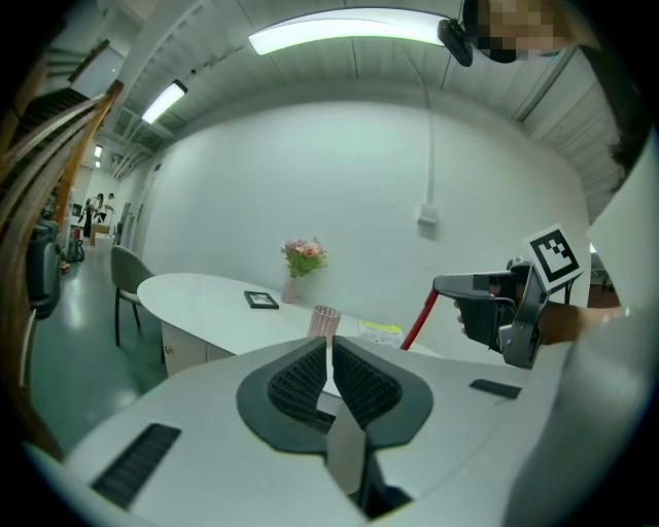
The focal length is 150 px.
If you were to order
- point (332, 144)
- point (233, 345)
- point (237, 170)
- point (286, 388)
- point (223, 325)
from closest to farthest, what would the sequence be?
point (286, 388) < point (233, 345) < point (223, 325) < point (332, 144) < point (237, 170)

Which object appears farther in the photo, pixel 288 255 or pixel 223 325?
pixel 288 255

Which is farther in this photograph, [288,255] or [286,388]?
[288,255]

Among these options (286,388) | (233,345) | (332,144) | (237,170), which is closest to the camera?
(286,388)

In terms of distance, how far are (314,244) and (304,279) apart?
23.3cm

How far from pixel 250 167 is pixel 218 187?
35.4cm

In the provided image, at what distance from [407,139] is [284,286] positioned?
1.15 m

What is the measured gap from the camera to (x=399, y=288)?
2.442 ft

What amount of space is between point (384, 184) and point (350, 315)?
2.432ft

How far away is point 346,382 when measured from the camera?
8.5 cm

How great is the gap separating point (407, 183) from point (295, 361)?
0.97 m

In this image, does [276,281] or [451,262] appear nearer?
[451,262]

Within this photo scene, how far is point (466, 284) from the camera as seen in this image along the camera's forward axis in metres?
0.15

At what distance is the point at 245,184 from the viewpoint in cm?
100.7

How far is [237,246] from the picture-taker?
3.215 ft

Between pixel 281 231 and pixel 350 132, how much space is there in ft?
2.65

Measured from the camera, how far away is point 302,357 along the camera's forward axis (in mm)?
77

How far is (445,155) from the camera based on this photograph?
2.373ft

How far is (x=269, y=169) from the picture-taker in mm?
967

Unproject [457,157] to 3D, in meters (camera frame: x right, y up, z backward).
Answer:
(0.811, 0.666, -0.705)

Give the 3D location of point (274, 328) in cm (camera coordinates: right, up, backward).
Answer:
(-17.9, -21.5, -46.8)

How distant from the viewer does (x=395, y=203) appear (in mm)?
773

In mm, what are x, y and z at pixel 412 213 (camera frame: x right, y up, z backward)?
(441, 264, -752)
